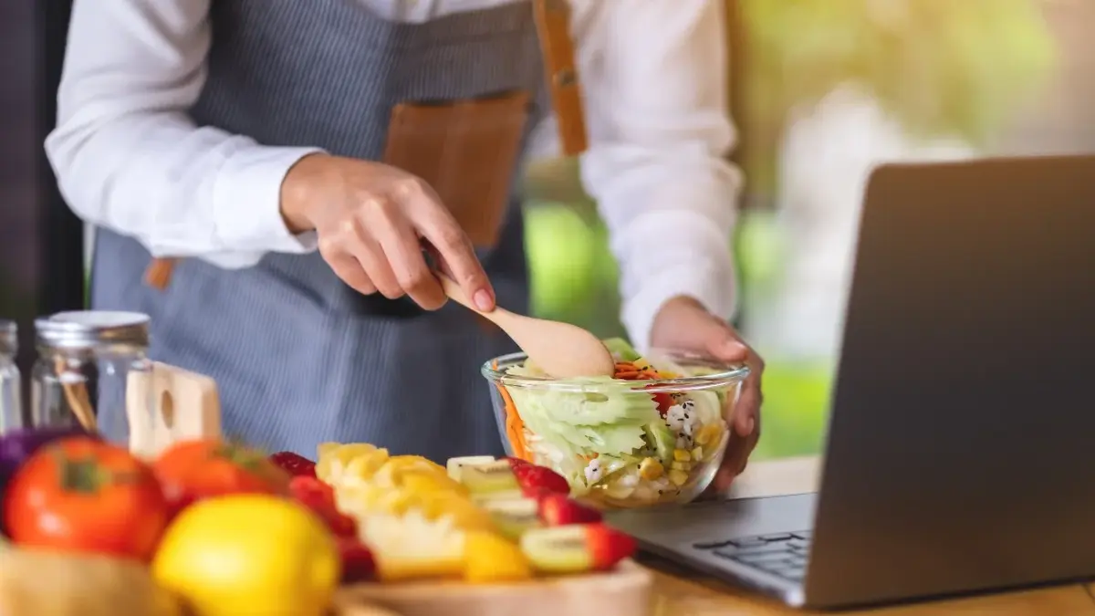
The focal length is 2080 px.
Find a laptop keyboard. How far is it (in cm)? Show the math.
Pixel: (766, 552)
Edge pixels: (692, 546), (806, 556)
Span in pixels = √((806 - 692)² + (556 - 546)²) = 114 px
Physical span ≈ 6.8 cm
Depth = focal length · physical span / span in pixels = 2080 · 6.8 / 114 = 124.1 cm
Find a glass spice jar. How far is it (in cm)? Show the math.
Pixel: (91, 371)
Edge pixels: (77, 426), (108, 311)
Span in pixels = √((108 - 77)² + (426 - 311)²) = 119 px
Physical span ≈ 7.0 cm
Depth = focal length · physical span / span in pixels = 2080 · 7.0 / 119 = 122.4 cm
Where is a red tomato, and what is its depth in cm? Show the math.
Pixel: (215, 472)
Edge pixels: (154, 470), (288, 474)
Span in pixels = √((288 - 154)² + (474 - 470)²) = 134 px
Physical span ≈ 6.8 cm
Depth = focal length · physical span / span in pixels = 2080 · 6.8 / 134 = 105.6 cm
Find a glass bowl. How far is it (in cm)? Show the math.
Pixel: (620, 423)
Edge pixels: (495, 417), (727, 430)
Span in pixels = √((727 - 495)² + (430 - 417)²) = 232 px
Physical span ≈ 15.7 cm
Depth = focal length · physical span / span in pixels = 2080 · 15.7 / 232 = 140.8 cm
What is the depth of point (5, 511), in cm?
104.3
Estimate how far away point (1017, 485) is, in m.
1.175
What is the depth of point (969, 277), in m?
1.108
